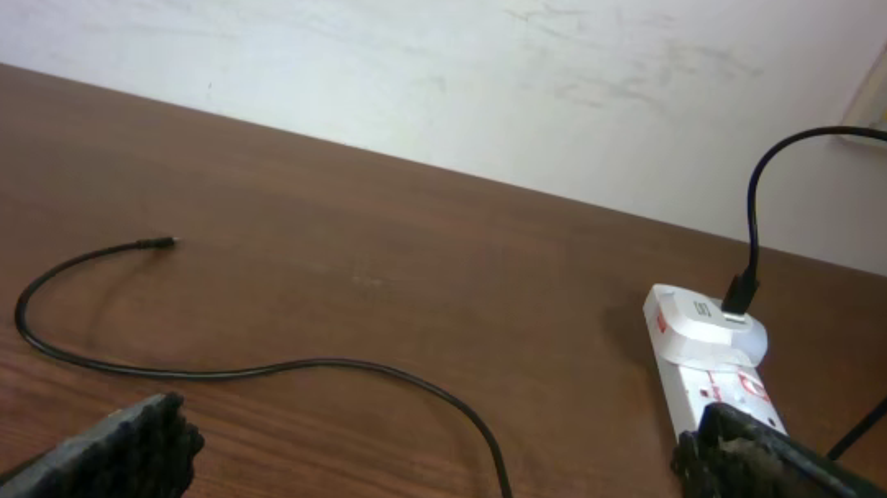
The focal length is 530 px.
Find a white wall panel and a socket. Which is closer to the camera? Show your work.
White wall panel: at (874, 110), depth ≈ 52.6 cm
Socket: at (709, 366), depth ≈ 34.9 cm
Compare the depths: 34.9 < 52.6
Answer: socket
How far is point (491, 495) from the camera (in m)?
0.274
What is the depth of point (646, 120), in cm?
57.6
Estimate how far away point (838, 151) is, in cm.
56.3
